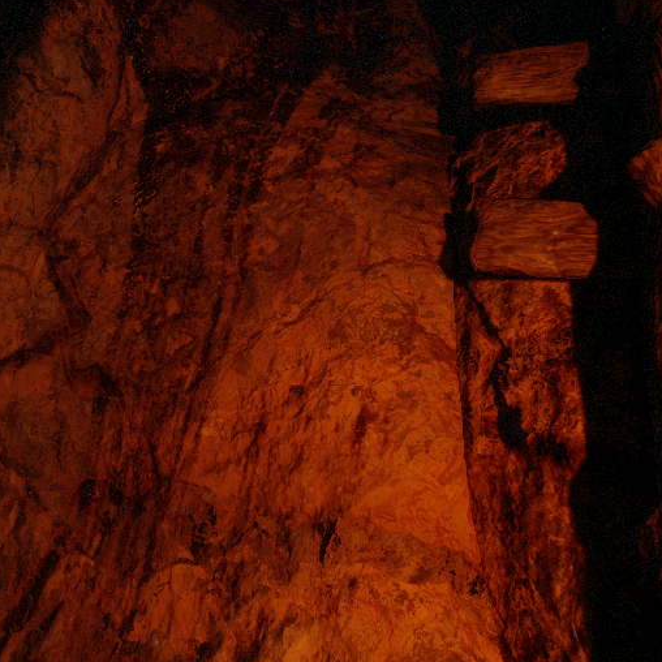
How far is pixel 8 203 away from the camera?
2.53 meters

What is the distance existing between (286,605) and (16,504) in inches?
58.5

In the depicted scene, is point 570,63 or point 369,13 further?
point 369,13

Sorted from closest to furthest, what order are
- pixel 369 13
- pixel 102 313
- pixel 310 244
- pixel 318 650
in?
pixel 318 650 → pixel 310 244 → pixel 102 313 → pixel 369 13

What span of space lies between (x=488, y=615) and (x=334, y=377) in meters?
0.76

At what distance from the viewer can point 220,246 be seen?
1.91 metres

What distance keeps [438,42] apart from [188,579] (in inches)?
123

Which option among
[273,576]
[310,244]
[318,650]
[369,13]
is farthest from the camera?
[369,13]

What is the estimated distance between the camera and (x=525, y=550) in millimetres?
1119

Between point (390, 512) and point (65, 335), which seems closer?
point (390, 512)

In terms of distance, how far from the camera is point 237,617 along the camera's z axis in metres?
1.33

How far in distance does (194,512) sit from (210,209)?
130 centimetres

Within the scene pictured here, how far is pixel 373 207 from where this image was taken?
5.62ft

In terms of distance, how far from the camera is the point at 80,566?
5.81 ft

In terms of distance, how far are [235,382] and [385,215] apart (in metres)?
0.90

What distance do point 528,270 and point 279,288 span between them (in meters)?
0.94

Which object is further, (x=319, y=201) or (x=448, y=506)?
(x=319, y=201)

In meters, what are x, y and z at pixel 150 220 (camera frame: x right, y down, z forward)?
(-0.91, -0.56, 2.06)

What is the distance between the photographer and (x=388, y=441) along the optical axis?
1304 mm

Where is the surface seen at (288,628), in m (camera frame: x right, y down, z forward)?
(-0.12, 0.82, 1.24)

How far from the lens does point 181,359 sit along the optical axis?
5.97 feet

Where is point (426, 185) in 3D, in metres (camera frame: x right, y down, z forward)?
(0.42, -0.65, 1.79)

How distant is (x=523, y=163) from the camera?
62.2 inches
